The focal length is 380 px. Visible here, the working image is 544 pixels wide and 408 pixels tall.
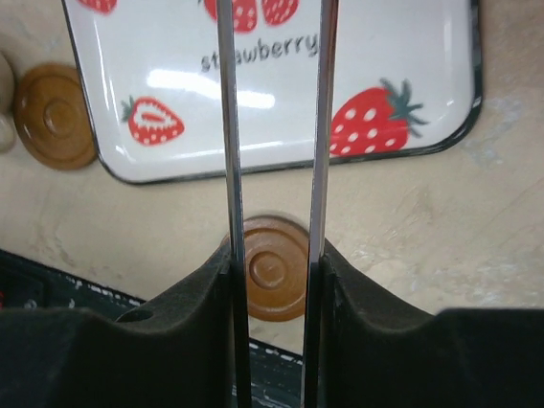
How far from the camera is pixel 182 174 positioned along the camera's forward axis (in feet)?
1.207

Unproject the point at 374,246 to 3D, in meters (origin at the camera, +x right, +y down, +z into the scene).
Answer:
(0.095, 0.040, 0.350)

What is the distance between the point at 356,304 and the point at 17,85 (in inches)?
17.85

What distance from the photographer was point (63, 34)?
1.240ft

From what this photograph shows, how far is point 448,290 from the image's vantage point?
34.1 centimetres

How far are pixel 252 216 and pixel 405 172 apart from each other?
14.8 centimetres

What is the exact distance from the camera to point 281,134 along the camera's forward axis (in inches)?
13.53

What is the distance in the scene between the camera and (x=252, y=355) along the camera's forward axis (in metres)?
0.406

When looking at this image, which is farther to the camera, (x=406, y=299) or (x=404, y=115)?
(x=406, y=299)

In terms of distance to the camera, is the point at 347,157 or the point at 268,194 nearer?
the point at 347,157

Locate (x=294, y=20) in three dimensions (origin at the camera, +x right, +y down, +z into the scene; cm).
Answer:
(1.9, -15.6, 31.9)

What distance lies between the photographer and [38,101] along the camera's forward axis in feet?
1.291

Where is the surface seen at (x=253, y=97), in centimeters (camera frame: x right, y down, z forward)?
(-1.7, -9.7, 34.2)

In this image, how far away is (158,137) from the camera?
1.226 ft

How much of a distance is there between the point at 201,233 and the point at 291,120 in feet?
0.488

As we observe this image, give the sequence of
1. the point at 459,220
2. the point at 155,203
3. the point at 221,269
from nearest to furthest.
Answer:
the point at 221,269
the point at 459,220
the point at 155,203

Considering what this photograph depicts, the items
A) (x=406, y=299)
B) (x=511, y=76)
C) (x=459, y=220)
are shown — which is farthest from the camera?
(x=406, y=299)

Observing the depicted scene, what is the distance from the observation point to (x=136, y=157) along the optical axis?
384 millimetres

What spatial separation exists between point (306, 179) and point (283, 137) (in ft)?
0.144

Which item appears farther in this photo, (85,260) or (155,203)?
(85,260)

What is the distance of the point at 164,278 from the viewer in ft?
1.366

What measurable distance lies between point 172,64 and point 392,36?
7.79 inches

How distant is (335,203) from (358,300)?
0.270m
